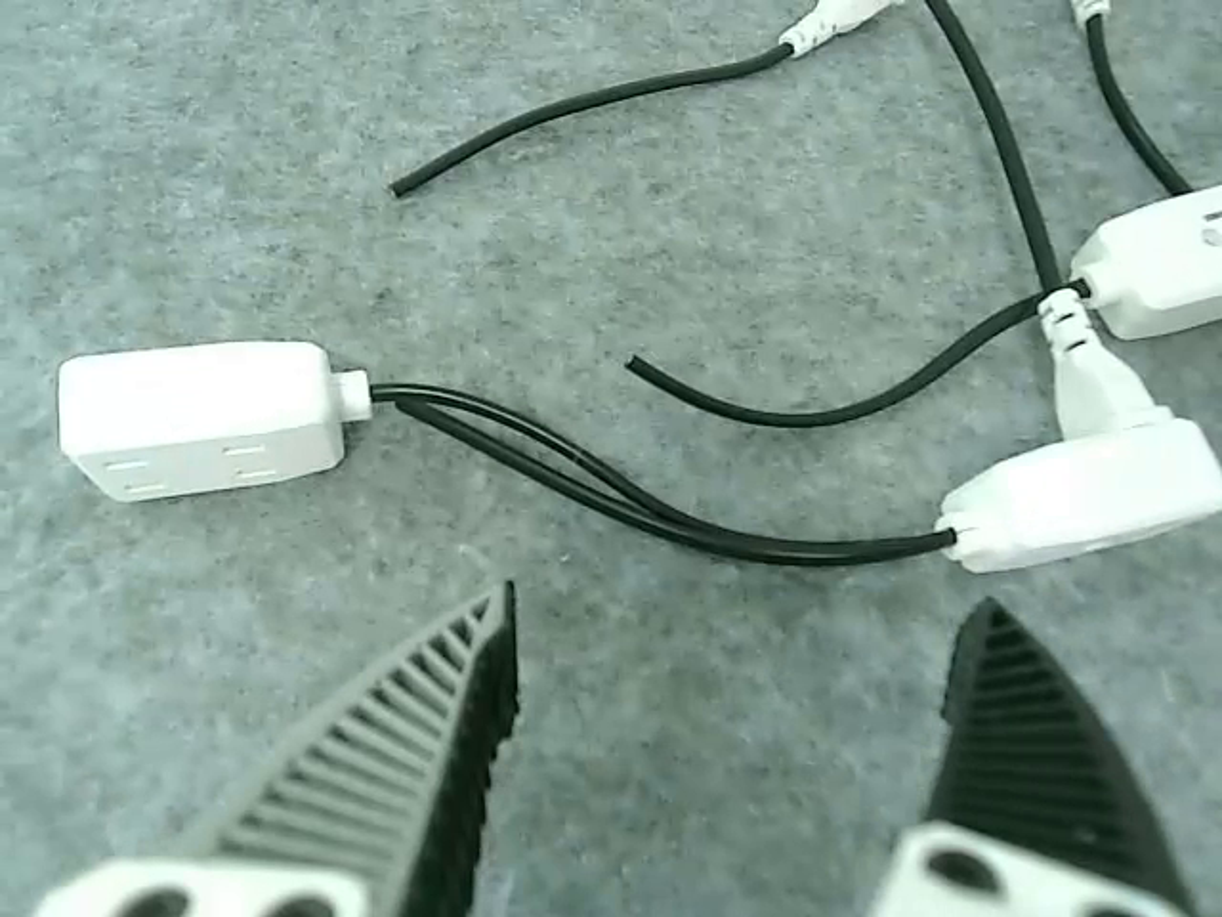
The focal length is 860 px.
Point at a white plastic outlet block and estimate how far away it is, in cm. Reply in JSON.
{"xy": [189, 415], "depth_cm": 16.7}
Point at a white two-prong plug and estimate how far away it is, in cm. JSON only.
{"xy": [1093, 375], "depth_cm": 19.8}
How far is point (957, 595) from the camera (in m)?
0.19
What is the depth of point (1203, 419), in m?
0.22
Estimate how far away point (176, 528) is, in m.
0.19
